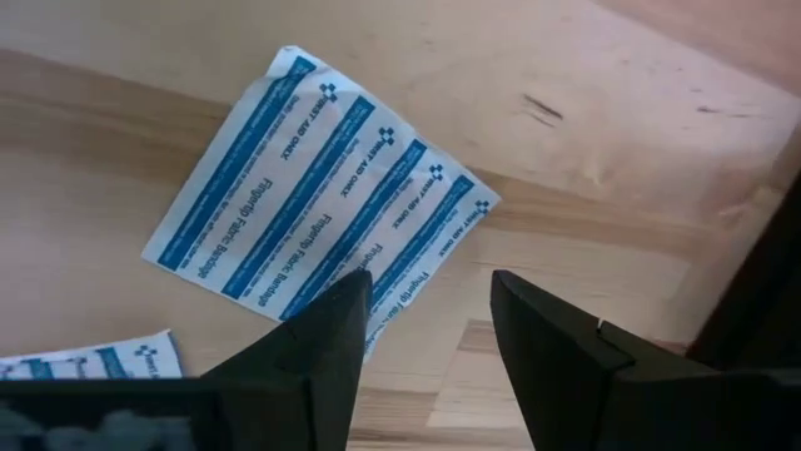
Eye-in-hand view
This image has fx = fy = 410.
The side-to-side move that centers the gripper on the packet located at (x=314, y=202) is 3.0 centimeters to the left.
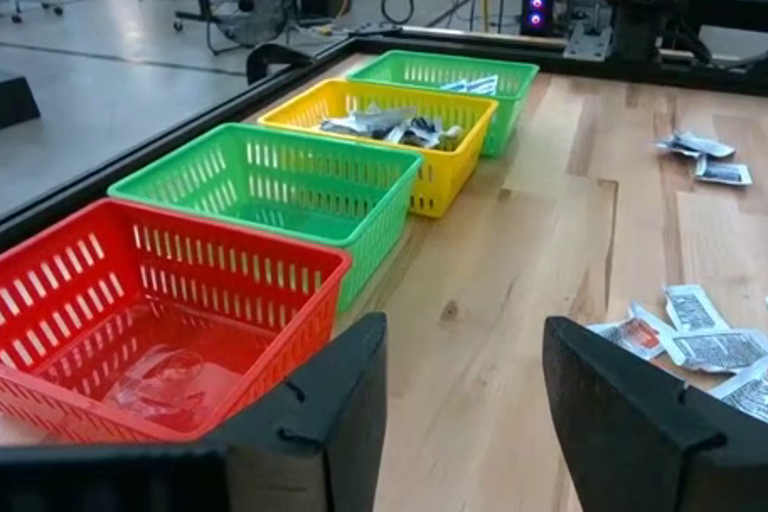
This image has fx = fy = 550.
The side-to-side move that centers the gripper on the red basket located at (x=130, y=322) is 17.7 centimeters to the left.
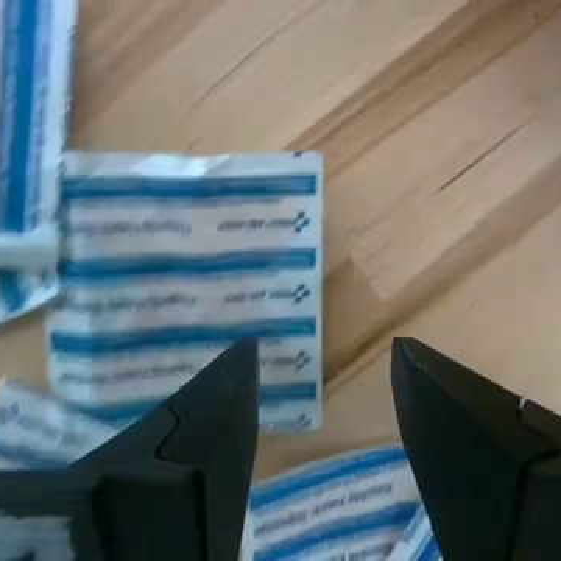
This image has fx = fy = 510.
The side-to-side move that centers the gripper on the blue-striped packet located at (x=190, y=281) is 3.2 centimeters to the left.
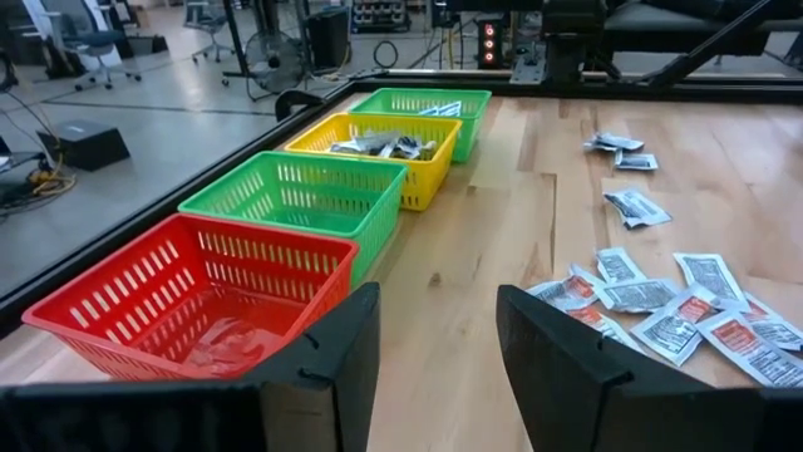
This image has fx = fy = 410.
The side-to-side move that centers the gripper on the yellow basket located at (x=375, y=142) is 4.4 centimeters to the left.
